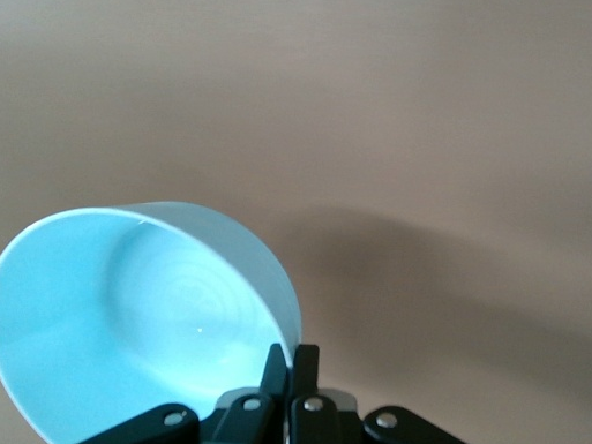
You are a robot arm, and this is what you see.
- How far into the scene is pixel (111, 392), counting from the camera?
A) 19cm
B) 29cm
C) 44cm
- A) 19cm
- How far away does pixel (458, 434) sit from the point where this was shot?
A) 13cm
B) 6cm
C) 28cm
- C) 28cm
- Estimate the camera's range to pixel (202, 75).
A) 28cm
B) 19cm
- A) 28cm
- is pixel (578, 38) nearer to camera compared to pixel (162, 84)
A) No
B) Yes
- B) Yes
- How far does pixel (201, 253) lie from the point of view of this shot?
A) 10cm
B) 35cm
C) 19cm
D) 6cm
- C) 19cm
